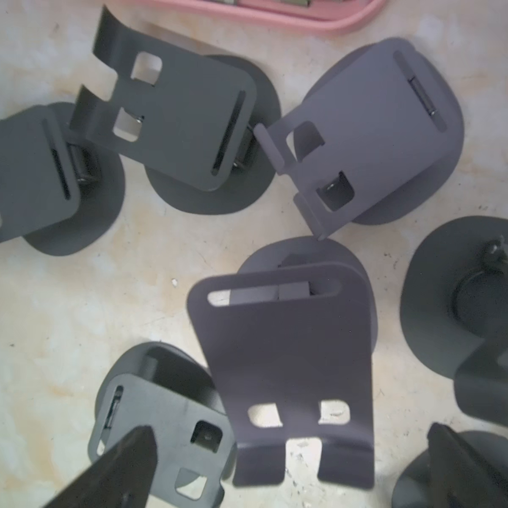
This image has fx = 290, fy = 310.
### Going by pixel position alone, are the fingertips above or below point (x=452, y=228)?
Below

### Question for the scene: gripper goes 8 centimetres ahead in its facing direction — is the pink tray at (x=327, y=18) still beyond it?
Yes

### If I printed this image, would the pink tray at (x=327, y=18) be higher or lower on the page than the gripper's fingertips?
Higher

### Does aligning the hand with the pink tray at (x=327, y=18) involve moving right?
Yes

